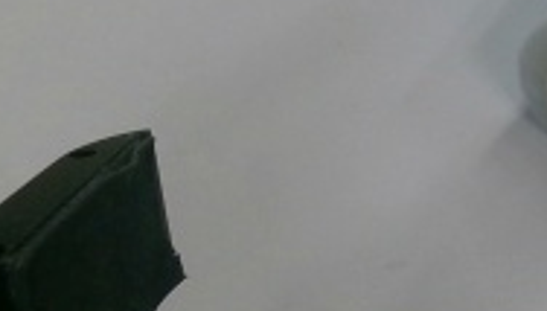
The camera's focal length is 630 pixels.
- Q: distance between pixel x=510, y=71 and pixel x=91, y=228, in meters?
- 0.150 m
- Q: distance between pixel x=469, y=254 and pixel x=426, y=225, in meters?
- 0.015 m
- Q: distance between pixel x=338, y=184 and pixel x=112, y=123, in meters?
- 0.070 m
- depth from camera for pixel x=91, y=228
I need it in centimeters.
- 8.4 cm
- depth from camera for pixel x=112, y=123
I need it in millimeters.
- 201 mm
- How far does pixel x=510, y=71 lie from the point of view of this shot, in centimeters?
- 19.3 cm
